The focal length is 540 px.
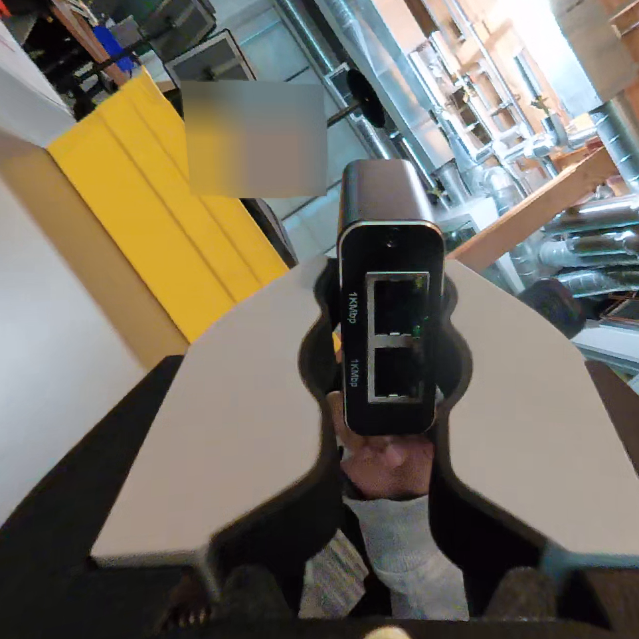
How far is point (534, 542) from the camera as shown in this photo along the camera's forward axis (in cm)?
6.2

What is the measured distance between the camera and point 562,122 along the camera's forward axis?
3103 mm

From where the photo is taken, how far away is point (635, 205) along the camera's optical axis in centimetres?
246.5

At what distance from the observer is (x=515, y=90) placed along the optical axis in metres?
4.17

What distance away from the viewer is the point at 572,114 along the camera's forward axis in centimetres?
269.6

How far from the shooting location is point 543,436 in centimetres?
7.4

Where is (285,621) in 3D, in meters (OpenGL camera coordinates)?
(-0.002, -0.030, -0.055)

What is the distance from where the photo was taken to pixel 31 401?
0.21 meters

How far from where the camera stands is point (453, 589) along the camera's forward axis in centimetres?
35.4

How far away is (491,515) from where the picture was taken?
0.07 meters
